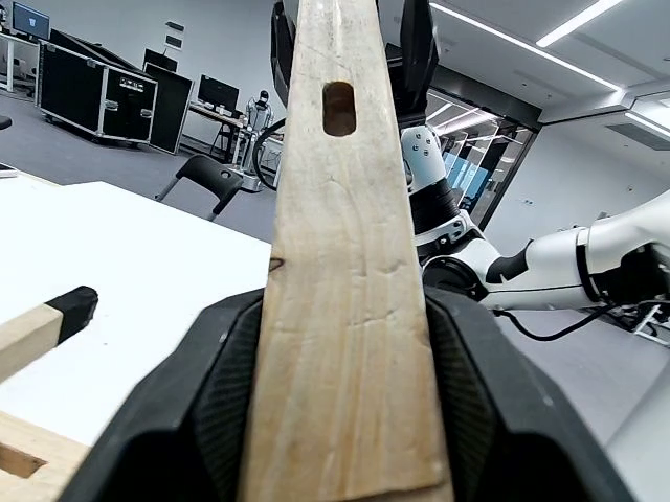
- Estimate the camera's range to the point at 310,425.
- approx. 2.6 inches
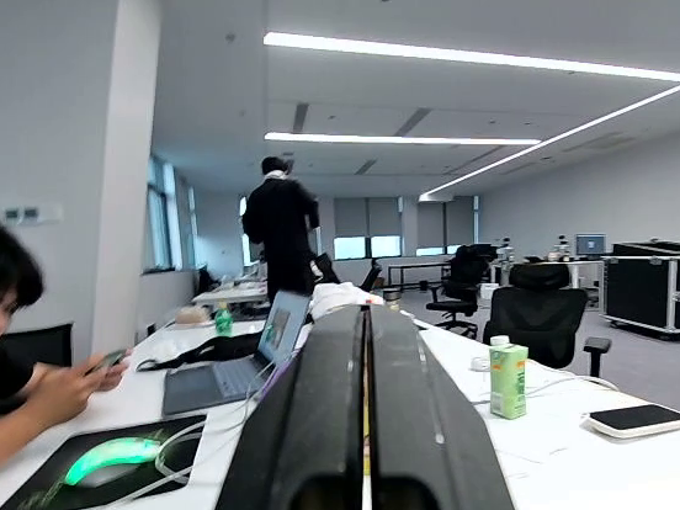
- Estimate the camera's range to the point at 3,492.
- approx. 20.0 inches
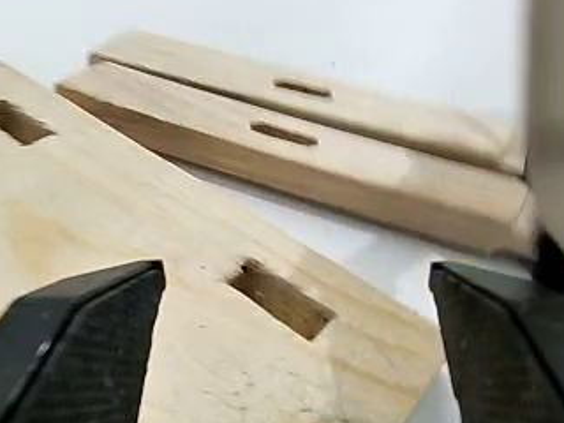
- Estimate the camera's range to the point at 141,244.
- approx. 7.0 inches
